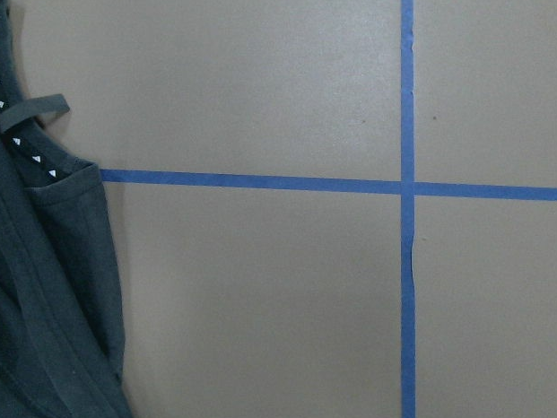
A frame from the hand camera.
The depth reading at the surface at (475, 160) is 317 mm.
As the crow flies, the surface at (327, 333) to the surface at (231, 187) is 128 mm.
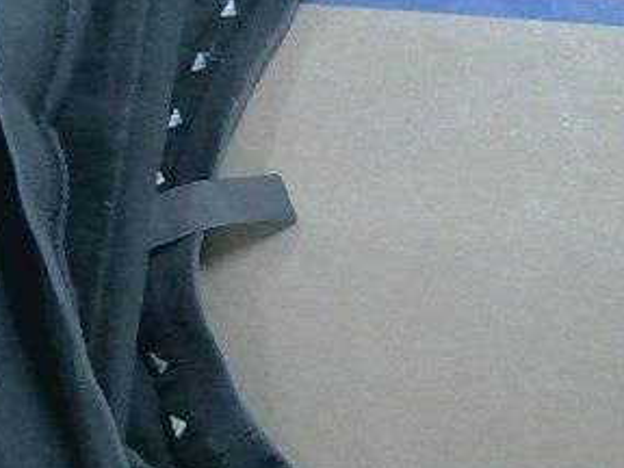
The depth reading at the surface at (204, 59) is 314 mm.
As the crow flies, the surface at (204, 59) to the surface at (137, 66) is 27 mm.
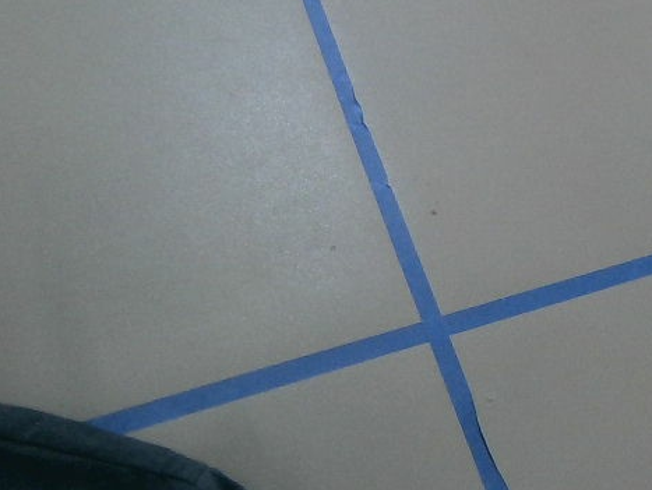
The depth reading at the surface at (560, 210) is 330 mm.
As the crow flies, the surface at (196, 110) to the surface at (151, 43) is 49 mm.
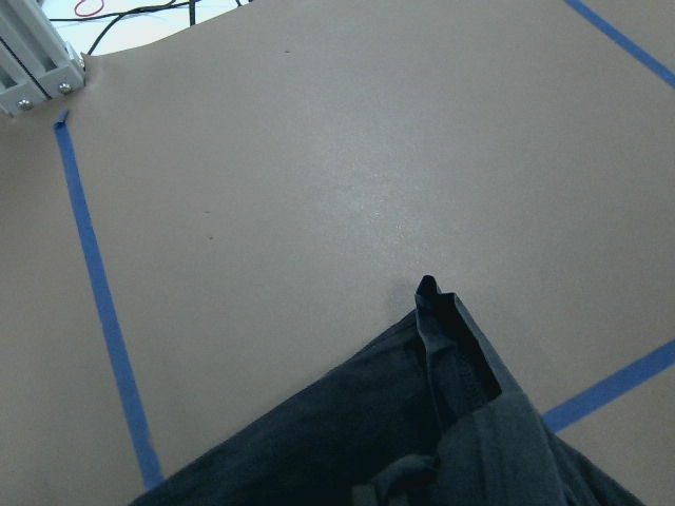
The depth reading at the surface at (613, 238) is 279 mm.
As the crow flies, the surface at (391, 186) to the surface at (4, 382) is 259 mm.
